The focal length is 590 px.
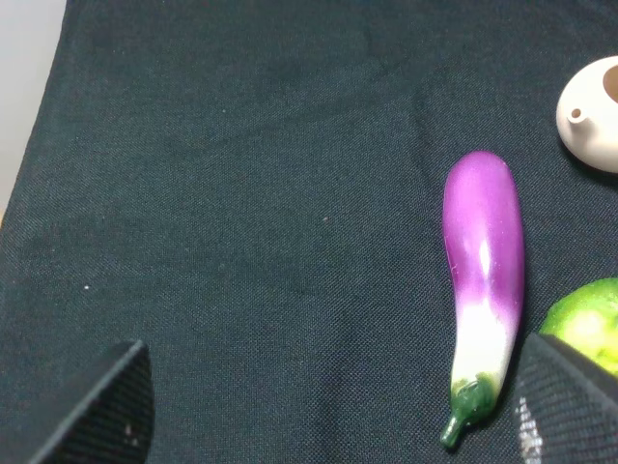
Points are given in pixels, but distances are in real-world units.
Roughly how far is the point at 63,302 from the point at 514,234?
296 millimetres

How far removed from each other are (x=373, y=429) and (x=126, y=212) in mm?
230

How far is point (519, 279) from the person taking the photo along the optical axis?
363 millimetres

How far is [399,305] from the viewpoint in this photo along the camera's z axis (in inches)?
15.15

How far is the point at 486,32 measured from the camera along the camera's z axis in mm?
519

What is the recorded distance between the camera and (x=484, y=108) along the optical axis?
0.47m

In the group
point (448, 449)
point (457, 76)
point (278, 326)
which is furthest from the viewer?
point (457, 76)

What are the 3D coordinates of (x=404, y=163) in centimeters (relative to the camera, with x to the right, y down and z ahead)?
(7.3, -5.0, 44.6)

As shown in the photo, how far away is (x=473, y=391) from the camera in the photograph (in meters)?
0.33

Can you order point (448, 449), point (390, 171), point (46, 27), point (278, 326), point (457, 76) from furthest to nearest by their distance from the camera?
point (46, 27), point (457, 76), point (390, 171), point (278, 326), point (448, 449)

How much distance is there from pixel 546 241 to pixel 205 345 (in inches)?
9.49

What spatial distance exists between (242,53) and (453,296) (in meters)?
0.28

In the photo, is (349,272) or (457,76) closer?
(349,272)

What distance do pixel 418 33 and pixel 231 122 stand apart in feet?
0.61

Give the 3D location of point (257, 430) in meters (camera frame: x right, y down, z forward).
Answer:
(-0.030, 0.118, 0.346)

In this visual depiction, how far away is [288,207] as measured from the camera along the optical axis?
1.405 feet

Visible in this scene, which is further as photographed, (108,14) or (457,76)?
(108,14)

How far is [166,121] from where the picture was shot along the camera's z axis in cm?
47.5

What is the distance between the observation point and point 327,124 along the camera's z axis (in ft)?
1.54

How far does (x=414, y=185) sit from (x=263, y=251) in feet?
0.41

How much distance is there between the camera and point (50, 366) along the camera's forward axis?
369 mm

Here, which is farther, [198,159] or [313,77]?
[313,77]

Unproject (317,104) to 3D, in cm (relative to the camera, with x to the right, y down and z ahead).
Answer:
(0.7, -10.2, 48.1)
